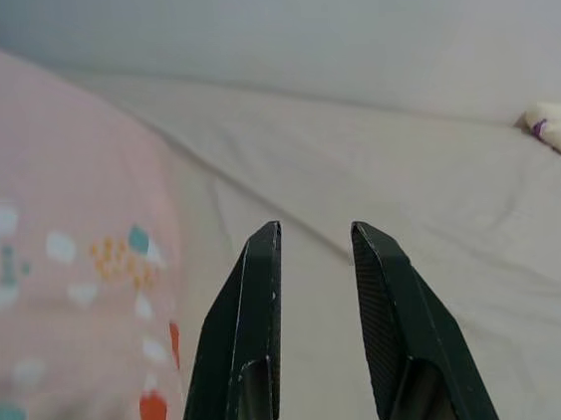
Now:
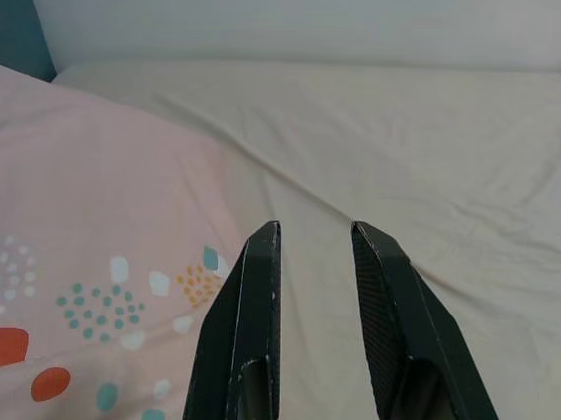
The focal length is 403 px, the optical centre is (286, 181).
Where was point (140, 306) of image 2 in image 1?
[24, 266]
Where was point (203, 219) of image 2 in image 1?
[135, 198]
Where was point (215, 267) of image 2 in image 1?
[144, 249]
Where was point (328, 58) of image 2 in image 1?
[290, 89]
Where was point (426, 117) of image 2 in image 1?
[388, 149]
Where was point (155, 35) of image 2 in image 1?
[111, 45]
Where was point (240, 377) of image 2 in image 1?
on the gripper
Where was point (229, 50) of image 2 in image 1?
[189, 70]
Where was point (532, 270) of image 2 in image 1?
[507, 293]
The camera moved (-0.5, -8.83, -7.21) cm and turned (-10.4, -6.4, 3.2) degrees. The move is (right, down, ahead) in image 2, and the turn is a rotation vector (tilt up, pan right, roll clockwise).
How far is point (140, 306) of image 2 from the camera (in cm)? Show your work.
Match in image 1: (24, 266)
Lens distortion: small
Corrected for the turn = (24, 266) rotated by (10.4, 6.4, -3.2) degrees = (92, 201)
Shift in y = 201 - 306 = -105 px
Pixels from centre = 201 - 181 = 20 px
Depth = (focal length × move down - pixels from centre × move ahead) / shift = (403 × (-8.83) - 20 × (-7.21)) / (-105) = (-3558.49 - (-144.2)) / (-105) = -3414.29 / (-105) = 32.5 cm
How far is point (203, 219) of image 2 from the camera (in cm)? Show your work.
Match in image 1: (135, 198)
Lens distortion: small
Corrected for the turn = (135, 198) rotated by (10.4, 6.4, -3.2) degrees = (183, 132)
Shift in y = 132 - 219 = -87 px
Pixels from centre = 132 - 181 = -49 px
Depth = (focal length × move down - pixels from centre × move ahead) / shift = (403 × (-8.83) - (-49) × (-7.21)) / (-87) = (-3558.49 - 353.29) / (-87) = -3911.78 / (-87) = 45.0 cm
